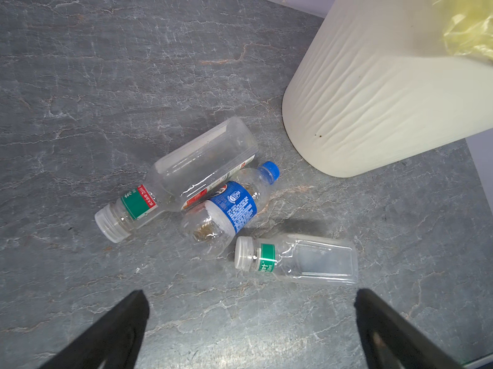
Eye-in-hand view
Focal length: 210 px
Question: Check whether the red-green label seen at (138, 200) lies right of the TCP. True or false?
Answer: False

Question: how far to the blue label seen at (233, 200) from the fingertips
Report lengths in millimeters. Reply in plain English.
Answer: The blue label seen at (233, 200) lies roughly 173 millimeters from the fingertips.

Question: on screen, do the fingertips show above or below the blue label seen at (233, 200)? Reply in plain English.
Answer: In the picture, the fingertips are below the blue label seen at (233, 200).

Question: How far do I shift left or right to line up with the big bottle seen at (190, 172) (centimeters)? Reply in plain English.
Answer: The TCP must translate sideways to align with the big bottle seen at (190, 172), by 6.5 centimeters left.

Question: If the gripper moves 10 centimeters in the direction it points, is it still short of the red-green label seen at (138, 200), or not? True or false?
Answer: True

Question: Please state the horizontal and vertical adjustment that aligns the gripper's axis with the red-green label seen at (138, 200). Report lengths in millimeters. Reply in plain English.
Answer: To line the gripper up with the red-green label seen at (138, 200) in its own frame, it should move 121 millimeters left and 35 millimeters down.

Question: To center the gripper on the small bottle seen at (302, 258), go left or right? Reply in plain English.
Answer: With respect to the fingers, the small bottle seen at (302, 258) is located on the right.

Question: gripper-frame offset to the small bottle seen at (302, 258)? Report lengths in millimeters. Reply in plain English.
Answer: The TCP reaches the small bottle seen at (302, 258) after a tool-frame translation of 75 millimeters right, 117 millimeters down and 143 millimeters forward.

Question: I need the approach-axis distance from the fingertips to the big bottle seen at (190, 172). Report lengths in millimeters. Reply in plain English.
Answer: Projected onto the approach axis, the distance from the fingertips to the big bottle seen at (190, 172) comes to 173 millimeters.

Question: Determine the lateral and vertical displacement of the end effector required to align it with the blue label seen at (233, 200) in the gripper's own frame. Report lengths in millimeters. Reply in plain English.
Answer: The sideways and vertical offset from the gripper's axis to the blue label seen at (233, 200) is 13 millimeters left and 47 millimeters down.

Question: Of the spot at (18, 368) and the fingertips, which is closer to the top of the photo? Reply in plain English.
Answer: The fingertips are nearer the top of the photo than the spot at (18, 368).

